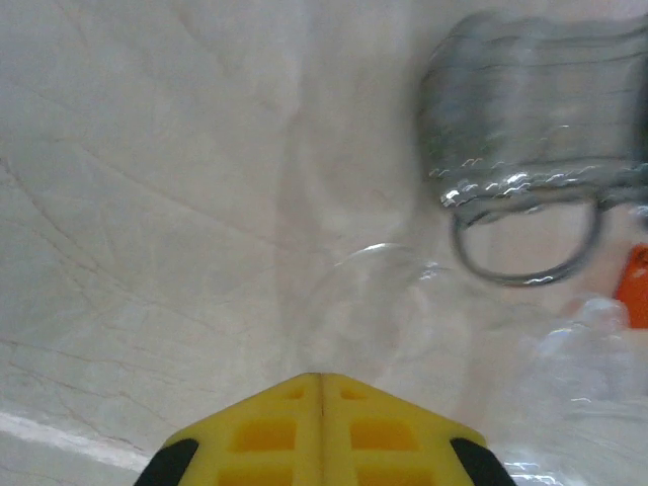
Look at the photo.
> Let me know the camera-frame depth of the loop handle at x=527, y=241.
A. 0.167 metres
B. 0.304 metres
B
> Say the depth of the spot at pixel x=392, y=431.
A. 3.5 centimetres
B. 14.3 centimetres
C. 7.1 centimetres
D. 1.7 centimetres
C
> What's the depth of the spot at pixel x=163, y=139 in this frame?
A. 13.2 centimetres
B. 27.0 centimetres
A
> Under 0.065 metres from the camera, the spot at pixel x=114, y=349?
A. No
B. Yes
A
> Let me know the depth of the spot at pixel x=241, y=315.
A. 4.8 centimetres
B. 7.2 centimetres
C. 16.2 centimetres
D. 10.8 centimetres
C
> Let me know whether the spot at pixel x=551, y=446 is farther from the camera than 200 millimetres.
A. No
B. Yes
B
